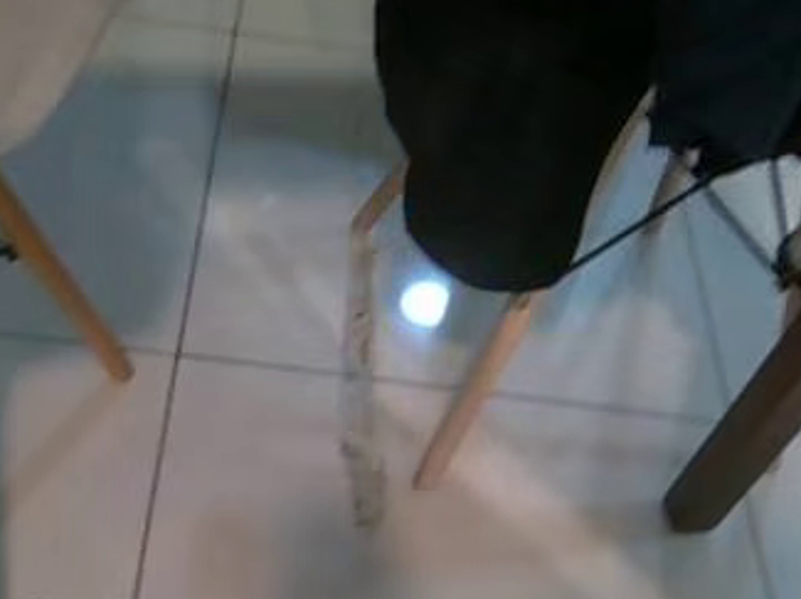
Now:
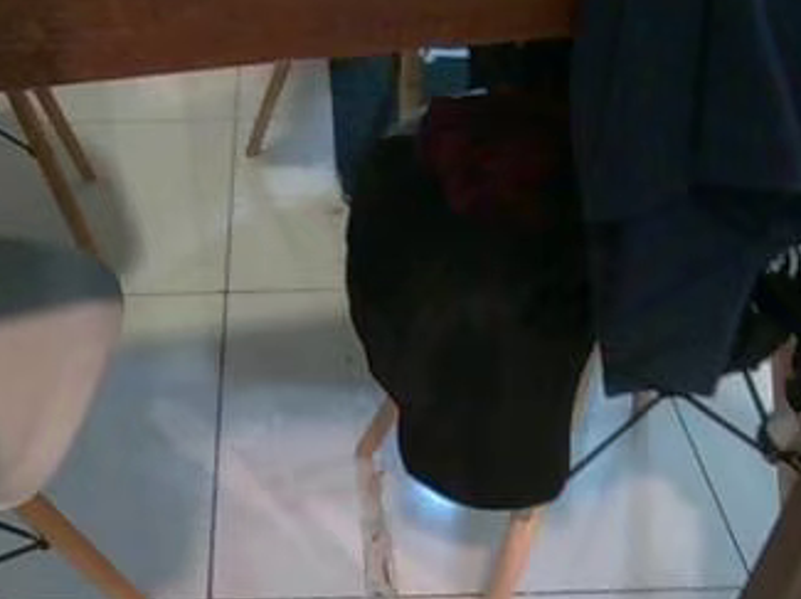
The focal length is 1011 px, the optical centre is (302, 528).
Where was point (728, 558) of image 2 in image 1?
[712, 392]
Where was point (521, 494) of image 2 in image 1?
[521, 273]
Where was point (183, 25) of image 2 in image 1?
out of view
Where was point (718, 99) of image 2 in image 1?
out of view
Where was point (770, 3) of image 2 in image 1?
out of view
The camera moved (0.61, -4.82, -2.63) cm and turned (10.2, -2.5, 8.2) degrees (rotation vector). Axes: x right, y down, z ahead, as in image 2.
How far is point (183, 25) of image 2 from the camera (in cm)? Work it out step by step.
Match in image 1: out of view, so can't triangulate
Estimated depth ≈ 37.0 cm
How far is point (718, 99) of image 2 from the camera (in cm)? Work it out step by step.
Match in image 1: out of view, so can't triangulate
Estimated depth ≈ 37.6 cm
